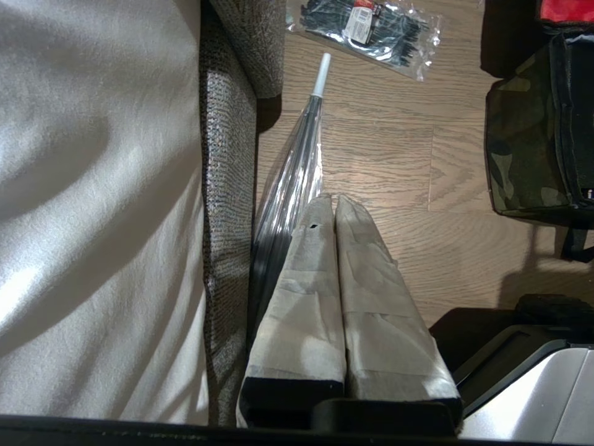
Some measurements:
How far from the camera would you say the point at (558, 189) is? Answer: 475 millimetres
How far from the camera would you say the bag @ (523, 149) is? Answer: 528 millimetres
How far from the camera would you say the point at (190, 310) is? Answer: 257 millimetres
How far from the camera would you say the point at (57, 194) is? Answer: 131 millimetres
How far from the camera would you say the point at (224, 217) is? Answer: 344 millimetres
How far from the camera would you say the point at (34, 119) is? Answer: 123 millimetres
